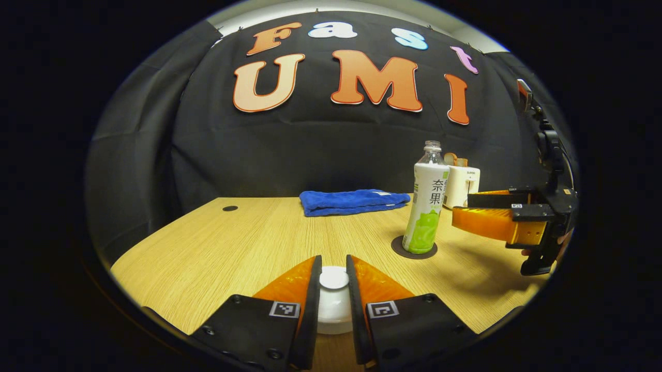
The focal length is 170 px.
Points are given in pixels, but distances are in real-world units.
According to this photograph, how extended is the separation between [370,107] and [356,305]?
0.62 metres

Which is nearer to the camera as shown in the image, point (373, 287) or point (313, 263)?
point (373, 287)

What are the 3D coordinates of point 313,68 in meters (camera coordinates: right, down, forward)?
(-0.070, -0.525, 0.473)

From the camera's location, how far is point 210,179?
58.7 centimetres

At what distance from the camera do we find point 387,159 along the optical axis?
58.5 cm

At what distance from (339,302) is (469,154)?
82.0cm

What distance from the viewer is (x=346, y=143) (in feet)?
1.86

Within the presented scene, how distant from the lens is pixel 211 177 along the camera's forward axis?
1.921 ft

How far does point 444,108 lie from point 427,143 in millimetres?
524

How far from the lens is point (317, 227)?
0.39 metres

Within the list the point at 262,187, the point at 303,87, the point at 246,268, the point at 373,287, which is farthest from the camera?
the point at 262,187

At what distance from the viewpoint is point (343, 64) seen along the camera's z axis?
460mm

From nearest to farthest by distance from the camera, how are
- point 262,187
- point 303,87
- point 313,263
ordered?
point 313,263
point 303,87
point 262,187

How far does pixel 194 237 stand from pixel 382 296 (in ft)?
1.35

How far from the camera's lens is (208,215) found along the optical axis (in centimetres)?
42.2

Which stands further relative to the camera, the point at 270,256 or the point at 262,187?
the point at 262,187

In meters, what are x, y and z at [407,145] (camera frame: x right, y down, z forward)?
(0.289, -0.186, 0.566)

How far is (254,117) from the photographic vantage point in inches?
20.65

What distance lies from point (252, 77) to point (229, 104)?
0.16 meters

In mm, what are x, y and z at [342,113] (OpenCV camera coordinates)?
(40, -304, 531)

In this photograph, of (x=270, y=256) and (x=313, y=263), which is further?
(x=270, y=256)

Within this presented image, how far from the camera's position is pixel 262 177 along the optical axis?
607mm

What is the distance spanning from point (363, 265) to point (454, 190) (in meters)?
0.47
